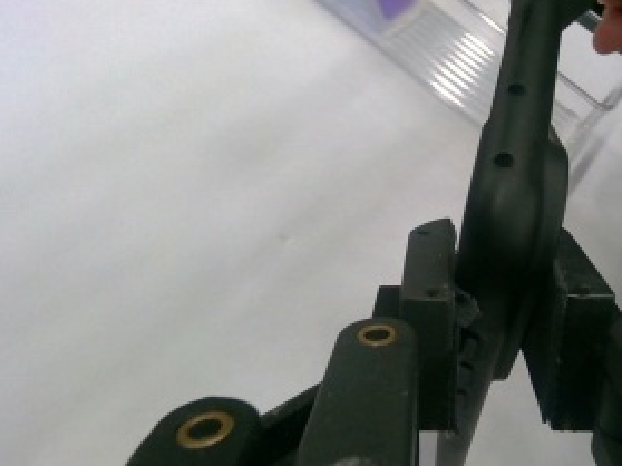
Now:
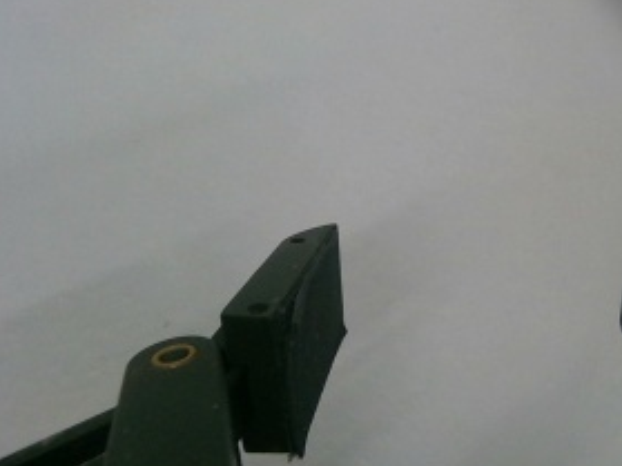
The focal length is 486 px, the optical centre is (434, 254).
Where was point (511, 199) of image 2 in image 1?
hidden
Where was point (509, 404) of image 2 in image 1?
out of view
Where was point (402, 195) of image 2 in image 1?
hidden
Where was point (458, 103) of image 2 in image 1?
[312, 319]
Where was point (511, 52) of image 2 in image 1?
[360, 235]
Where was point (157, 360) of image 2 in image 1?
on the gripper
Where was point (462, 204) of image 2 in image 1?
hidden
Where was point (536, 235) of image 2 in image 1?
hidden
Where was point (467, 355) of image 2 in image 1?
out of view
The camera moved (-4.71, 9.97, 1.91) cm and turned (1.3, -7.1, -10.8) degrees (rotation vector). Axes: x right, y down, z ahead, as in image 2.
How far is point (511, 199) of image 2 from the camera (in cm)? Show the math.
Same point in image 1: hidden, so can't triangulate
Estimated depth ≈ 21.3 cm
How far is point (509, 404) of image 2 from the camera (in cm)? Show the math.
Same point in image 1: out of view, so can't triangulate
Estimated depth ≈ 17.0 cm
